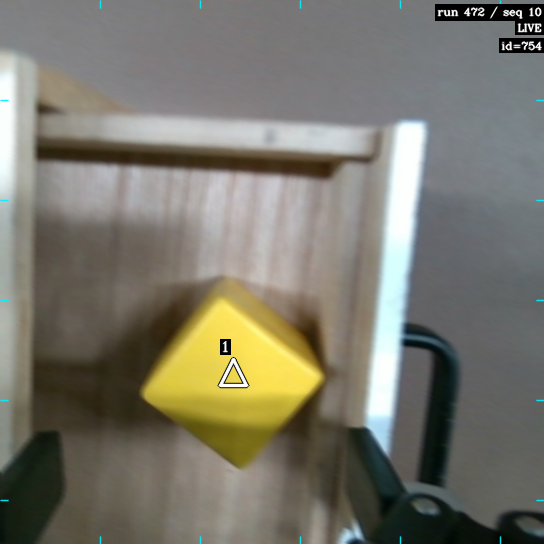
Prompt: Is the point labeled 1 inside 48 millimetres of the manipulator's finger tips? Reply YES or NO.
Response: YES

